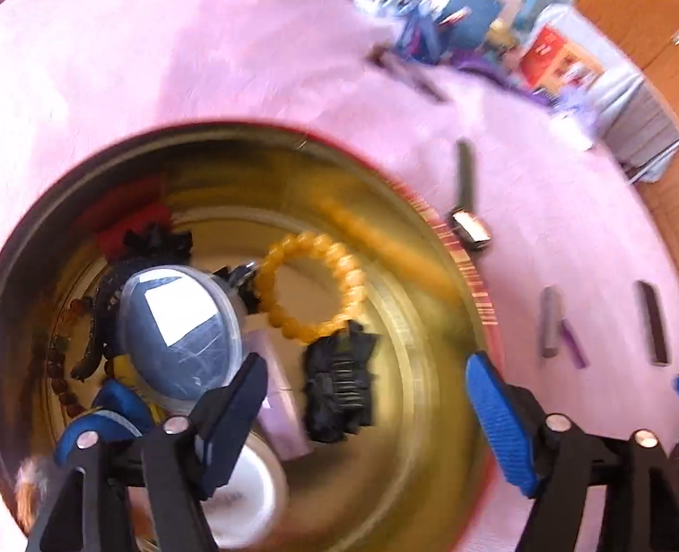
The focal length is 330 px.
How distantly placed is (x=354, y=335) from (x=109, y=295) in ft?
0.478

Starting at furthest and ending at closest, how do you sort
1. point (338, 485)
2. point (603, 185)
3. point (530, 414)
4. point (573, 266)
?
1. point (603, 185)
2. point (573, 266)
3. point (338, 485)
4. point (530, 414)

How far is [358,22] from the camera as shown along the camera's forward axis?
0.464 m

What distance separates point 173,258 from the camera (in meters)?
0.180

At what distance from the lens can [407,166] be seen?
31.4cm

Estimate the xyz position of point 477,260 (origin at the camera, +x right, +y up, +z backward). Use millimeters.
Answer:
(130, 15, -295)

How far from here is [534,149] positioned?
44.4 centimetres

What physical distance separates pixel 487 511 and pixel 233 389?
0.705 feet

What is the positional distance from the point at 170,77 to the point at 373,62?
0.918ft

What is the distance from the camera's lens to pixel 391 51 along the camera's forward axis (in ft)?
1.315

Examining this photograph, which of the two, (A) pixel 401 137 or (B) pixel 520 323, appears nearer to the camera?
(B) pixel 520 323

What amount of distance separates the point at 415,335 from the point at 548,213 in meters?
0.302

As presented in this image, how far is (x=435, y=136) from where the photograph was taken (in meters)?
0.358

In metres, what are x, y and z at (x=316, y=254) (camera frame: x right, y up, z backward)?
(-0.017, 0.015, -0.236)

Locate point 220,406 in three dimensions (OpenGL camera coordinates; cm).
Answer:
(-3.2, -3.5, -8.0)

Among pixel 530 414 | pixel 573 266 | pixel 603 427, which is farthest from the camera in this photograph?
pixel 573 266

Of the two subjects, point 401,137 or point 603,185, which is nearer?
point 401,137

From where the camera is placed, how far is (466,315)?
0.168 metres

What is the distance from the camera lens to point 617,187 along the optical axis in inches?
19.87

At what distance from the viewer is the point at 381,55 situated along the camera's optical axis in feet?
1.395

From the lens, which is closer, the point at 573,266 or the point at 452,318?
the point at 452,318

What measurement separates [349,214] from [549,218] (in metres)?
0.311

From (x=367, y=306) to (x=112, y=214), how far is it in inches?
7.38
